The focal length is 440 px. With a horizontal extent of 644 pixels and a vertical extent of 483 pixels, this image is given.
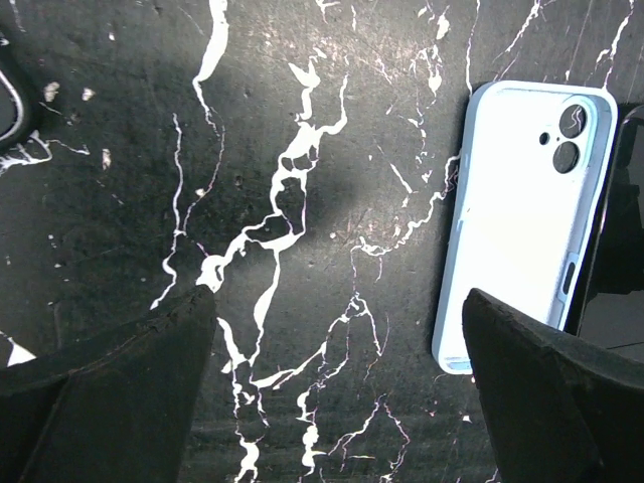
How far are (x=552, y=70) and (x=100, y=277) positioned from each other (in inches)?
8.78

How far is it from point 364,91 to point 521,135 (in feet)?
0.263

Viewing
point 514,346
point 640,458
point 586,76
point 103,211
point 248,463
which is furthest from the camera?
point 248,463

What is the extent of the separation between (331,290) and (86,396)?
0.464ft

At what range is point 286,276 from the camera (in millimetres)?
205

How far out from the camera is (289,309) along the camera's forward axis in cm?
21.1

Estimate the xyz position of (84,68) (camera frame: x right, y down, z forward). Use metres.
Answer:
(-0.086, -0.062, 0.161)

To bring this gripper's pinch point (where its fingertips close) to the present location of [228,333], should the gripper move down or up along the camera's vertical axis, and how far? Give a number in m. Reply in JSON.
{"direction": "down", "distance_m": 0.025}

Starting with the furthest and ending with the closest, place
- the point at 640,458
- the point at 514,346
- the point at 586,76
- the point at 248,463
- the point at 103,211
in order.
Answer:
1. the point at 248,463
2. the point at 586,76
3. the point at 103,211
4. the point at 514,346
5. the point at 640,458

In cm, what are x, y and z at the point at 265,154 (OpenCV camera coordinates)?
(-2.4, -3.6, 18.4)

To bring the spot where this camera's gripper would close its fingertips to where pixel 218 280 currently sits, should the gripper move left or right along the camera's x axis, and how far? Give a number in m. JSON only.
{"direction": "left", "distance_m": 0.052}

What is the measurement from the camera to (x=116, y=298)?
19.1 cm

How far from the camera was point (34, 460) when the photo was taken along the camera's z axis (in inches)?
2.61

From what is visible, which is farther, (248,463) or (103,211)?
(248,463)

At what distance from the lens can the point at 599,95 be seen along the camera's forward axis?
0.655ft

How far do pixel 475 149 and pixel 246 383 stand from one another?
15.8 centimetres

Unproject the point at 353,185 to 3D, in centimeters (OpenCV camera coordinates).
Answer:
(1.5, -2.5, 19.6)

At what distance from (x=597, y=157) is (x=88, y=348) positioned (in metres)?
0.232

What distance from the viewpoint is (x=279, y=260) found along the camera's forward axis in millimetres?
201

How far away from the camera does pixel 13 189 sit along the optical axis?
16.9 cm

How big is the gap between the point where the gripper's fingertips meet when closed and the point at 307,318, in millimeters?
69

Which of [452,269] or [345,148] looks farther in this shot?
[452,269]

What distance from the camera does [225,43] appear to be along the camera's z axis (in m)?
0.168

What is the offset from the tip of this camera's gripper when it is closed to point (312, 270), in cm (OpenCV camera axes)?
(-1.0, -0.6, 5.7)

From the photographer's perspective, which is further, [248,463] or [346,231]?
[248,463]

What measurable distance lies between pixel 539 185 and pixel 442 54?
3.27 inches

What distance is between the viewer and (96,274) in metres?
0.186
